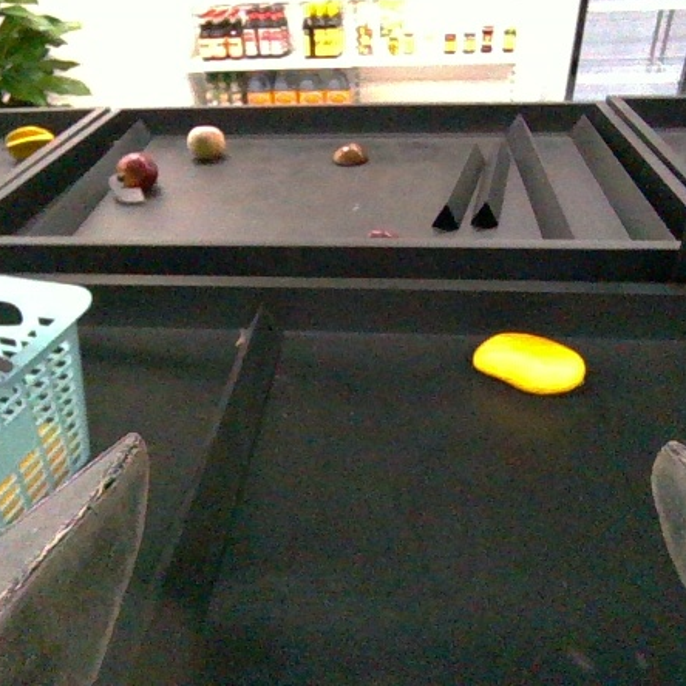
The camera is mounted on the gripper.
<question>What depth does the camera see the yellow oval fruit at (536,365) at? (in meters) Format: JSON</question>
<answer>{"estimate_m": 0.704}</answer>
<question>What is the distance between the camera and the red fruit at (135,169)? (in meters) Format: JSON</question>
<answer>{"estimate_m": 1.245}</answer>
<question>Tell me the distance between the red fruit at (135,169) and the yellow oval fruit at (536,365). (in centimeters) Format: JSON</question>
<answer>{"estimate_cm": 91.9}</answer>
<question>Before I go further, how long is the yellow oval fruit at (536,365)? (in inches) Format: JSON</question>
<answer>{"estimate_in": 4.8}</answer>
